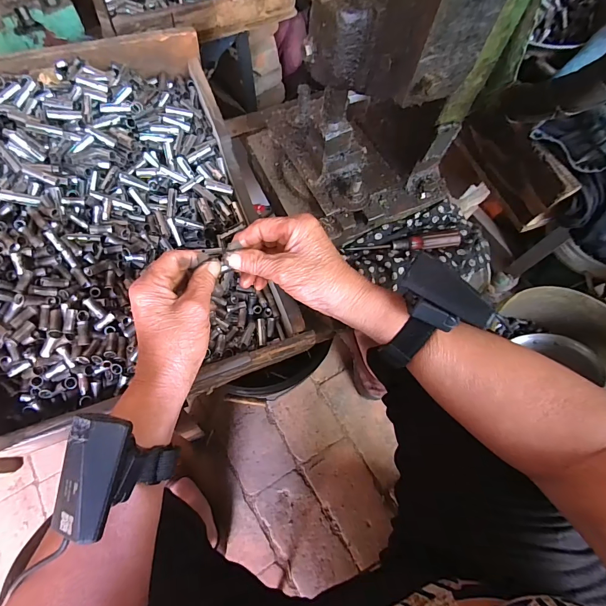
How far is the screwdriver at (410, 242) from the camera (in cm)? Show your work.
Edge pixels: (345, 252), (462, 236)
True span parallel to the image plane ≈ 15.8 cm
Span in the image = √((462 − 345)² + (252 − 236)²) = 118 px
Focal length ≈ 360 px
Distance = focal length × true span ÷ span in the image = 360 × 15.8 ÷ 118 = 48.2 cm
